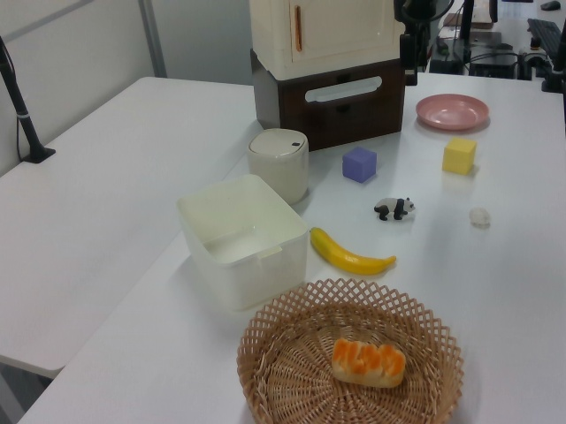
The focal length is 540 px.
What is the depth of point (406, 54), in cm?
96.7
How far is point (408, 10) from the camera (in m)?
0.953
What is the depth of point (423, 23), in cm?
100.9
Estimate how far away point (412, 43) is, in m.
0.953
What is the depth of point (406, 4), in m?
0.949
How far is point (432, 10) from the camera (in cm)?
96.0
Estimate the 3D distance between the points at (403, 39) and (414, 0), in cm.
6.6
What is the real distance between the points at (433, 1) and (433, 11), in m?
0.018
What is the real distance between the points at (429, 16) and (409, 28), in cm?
3.8
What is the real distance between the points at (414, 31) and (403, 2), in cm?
5.4
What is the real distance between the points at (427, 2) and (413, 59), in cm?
9.9
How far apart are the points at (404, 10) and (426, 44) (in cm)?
12.3
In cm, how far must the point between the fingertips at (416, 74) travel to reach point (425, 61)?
4.5
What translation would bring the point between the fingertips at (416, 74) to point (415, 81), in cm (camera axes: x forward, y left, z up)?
-4.2, 1.4, -2.4
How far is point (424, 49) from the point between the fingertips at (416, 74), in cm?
5.5
